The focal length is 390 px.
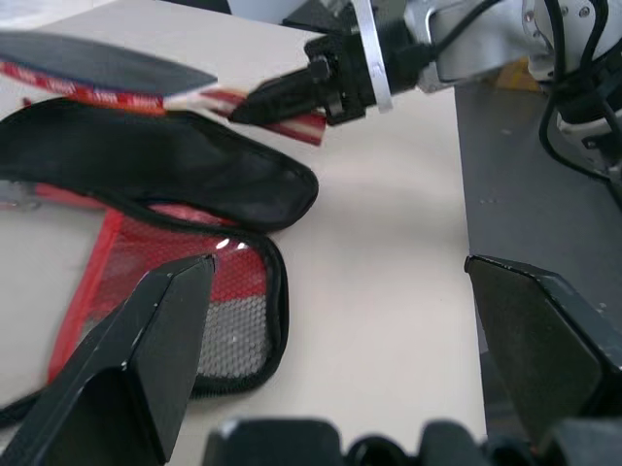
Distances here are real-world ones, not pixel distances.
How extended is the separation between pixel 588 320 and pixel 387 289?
7.71 inches

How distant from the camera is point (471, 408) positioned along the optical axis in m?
0.208

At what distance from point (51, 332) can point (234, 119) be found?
0.176 m

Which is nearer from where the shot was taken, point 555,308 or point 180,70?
point 555,308

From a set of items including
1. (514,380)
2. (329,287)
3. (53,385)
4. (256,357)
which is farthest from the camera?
(329,287)

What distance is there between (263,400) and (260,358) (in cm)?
2.2

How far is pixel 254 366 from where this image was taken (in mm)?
208

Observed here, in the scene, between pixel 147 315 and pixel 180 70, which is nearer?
pixel 147 315

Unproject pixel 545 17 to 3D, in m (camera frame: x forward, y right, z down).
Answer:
(0.223, 0.139, -0.128)

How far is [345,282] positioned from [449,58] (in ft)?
0.519

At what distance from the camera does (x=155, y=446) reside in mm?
66

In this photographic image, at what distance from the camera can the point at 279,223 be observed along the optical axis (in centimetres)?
28.1

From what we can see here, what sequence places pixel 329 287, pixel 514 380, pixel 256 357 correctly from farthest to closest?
pixel 329 287
pixel 256 357
pixel 514 380

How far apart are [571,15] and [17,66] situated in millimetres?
323

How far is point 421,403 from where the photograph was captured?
208 mm

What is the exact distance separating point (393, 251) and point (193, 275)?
218mm

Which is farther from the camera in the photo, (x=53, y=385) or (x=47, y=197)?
(x=47, y=197)

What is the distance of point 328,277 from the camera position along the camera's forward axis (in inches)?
10.30

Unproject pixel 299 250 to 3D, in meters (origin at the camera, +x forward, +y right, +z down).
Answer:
(0.276, -0.008, 0.012)

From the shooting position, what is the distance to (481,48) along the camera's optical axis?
23.4cm

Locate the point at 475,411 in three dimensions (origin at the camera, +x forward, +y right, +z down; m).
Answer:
(0.207, 0.090, 0.097)

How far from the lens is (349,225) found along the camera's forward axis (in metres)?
0.302

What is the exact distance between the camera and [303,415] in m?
0.195
